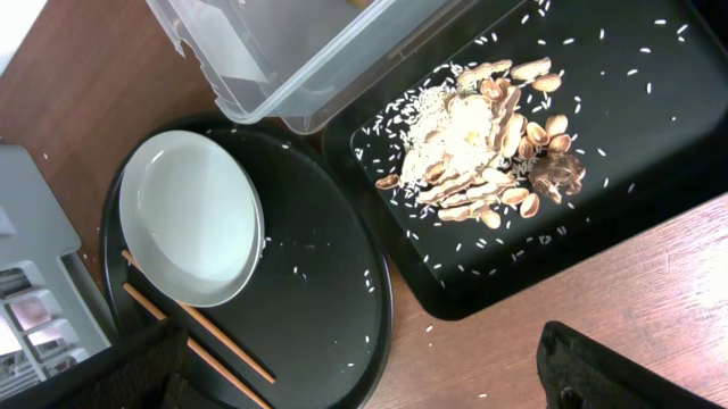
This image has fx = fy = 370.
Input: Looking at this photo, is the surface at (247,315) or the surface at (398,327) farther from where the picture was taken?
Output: the surface at (247,315)
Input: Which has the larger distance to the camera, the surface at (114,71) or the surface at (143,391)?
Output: the surface at (114,71)
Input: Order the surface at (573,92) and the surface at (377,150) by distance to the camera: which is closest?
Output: the surface at (573,92)
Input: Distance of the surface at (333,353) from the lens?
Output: 0.371 meters
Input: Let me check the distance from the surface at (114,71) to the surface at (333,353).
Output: 0.397 meters
